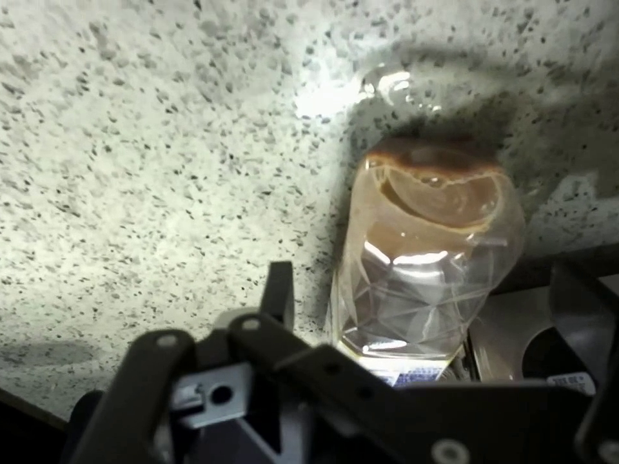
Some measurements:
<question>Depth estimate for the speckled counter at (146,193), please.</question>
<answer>about 21.2 centimetres</answer>
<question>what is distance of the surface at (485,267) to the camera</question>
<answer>about 16.1 centimetres</answer>
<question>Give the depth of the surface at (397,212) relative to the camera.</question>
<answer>about 15.6 centimetres</answer>
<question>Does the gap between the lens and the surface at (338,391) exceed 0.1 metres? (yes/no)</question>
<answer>no</answer>
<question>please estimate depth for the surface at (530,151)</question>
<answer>about 19.4 centimetres</answer>
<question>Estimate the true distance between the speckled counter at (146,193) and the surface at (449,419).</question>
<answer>about 17.0 centimetres</answer>
